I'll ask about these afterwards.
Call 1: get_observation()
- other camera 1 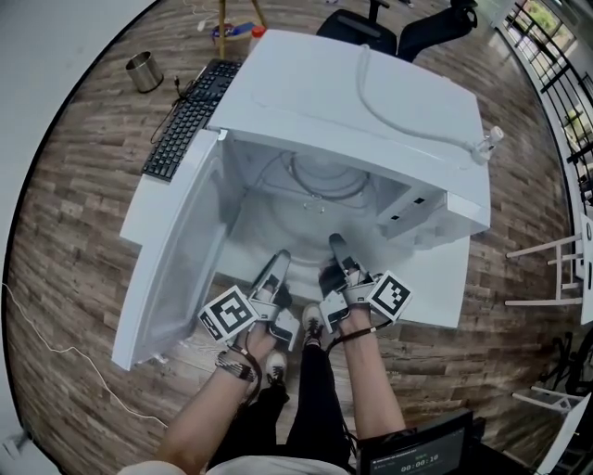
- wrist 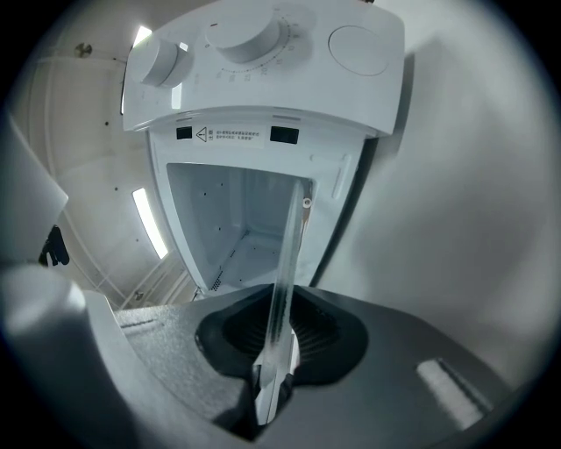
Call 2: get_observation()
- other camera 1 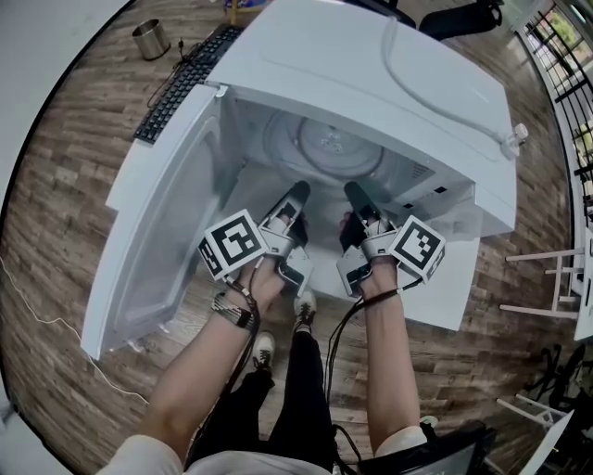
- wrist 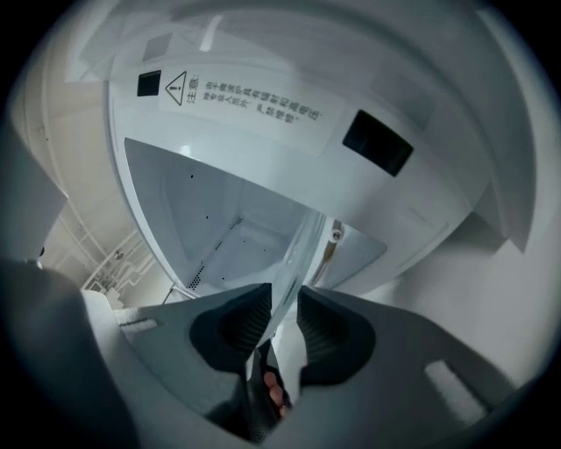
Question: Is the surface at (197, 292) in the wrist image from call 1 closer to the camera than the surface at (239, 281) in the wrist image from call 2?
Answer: Yes.

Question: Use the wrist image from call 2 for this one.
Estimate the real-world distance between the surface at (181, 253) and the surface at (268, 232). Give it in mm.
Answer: 247

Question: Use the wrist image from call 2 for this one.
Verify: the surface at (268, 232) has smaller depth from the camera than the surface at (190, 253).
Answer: No.

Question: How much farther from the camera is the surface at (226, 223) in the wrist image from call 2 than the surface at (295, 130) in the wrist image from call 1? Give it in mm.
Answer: 263

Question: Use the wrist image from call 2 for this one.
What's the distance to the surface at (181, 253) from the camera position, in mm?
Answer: 172

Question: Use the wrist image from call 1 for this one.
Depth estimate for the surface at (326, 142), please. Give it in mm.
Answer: 86

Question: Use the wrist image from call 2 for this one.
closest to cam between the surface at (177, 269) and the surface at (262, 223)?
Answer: surface at (177, 269)

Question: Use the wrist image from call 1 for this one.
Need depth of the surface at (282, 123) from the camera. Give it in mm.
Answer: 83

